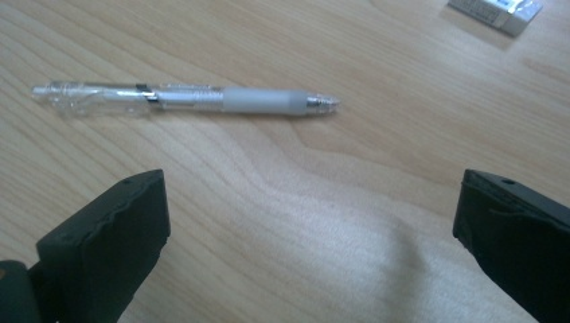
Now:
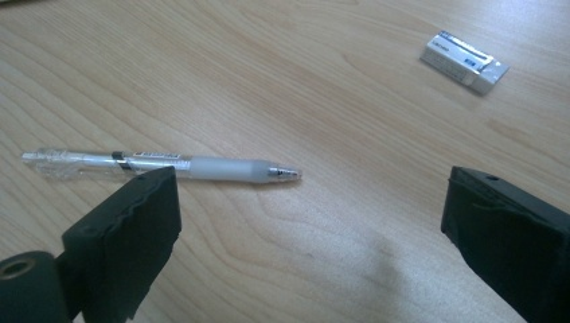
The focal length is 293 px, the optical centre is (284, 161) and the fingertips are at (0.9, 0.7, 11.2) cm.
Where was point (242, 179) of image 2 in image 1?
[278, 112]
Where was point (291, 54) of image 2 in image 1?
out of view
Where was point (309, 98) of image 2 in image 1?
[339, 39]
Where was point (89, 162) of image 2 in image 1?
[110, 95]
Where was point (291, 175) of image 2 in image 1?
[330, 106]
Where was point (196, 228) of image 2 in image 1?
[231, 160]
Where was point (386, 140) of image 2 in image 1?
[422, 77]
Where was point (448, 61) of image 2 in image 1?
[479, 3]
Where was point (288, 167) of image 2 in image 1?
[327, 97]
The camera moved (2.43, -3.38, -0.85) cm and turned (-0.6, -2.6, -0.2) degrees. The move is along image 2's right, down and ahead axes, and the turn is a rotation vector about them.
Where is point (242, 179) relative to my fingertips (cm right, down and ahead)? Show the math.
Same point in image 1: (278, 112)
Lens distortion: small
Corrected for the turn = (278, 112) rotated by (0.6, 2.6, 0.2) degrees = (291, 109)
Parallax in y = 109 − 179 = -70 px
Pixels from centre = 109 − 161 = -52 px
Depth = (focal length × move down − pixels from centre × move ahead) ÷ parallax = (293 × (-3.38) − (-52) × (-0.85)) ÷ (-70) = (-990.34 − 44.2) ÷ (-70) = -1034.54 ÷ (-70) = 14.8 cm
Right of the camera = (x − centre x) × depth ÷ focal length = (242 − 284) × 14.8 ÷ 293 = -2.1 cm
Down from the camera = (y − centre y) × depth ÷ focal length = (179 − 161) × 14.8 ÷ 293 = 0.9 cm
From the fingertips = (right, down, depth) − fingertips = (-2.1, 0.9, 14.8) − (0.9, 0.7, 11.2) = (-3.0, 0.2, 3.6) cm
Would closing now pinch that exact spot? no
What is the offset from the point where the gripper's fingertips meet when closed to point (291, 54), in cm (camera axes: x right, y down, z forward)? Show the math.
Same point in image 1: out of view, so can't triangulate
Depth by eye ≈ 18.7 cm
Right of the camera = (x − centre x) × depth ÷ focal length = (291 − 284) × 18.7 ÷ 293 = 0.4 cm
Down from the camera = (y − centre y) × depth ÷ focal length = (54 − 161) × 18.7 ÷ 293 = -6.8 cm
From the fingertips = (right, down, depth) − fingertips = (0.4, -6.8, 18.7) − (0.9, 0.7, 11.2) = (-0.5, -7.5, 7.5) cm
Would closing now pinch that exact spot? no
